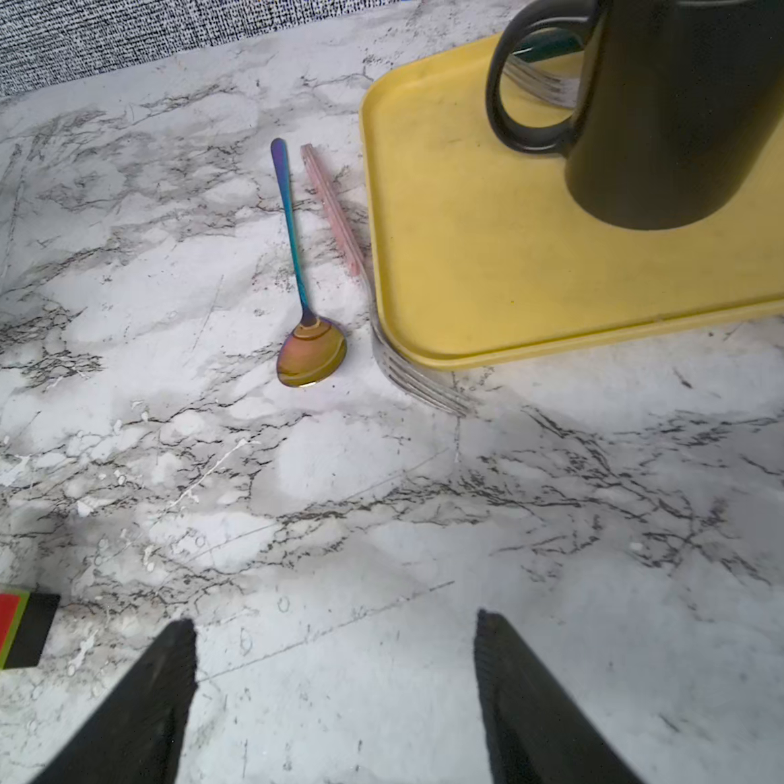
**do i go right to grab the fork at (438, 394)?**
yes

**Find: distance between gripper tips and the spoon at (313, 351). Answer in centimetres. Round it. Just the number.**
16

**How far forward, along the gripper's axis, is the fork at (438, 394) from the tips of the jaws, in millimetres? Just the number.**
134

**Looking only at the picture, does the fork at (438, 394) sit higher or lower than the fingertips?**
higher

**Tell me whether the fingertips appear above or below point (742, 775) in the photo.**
above

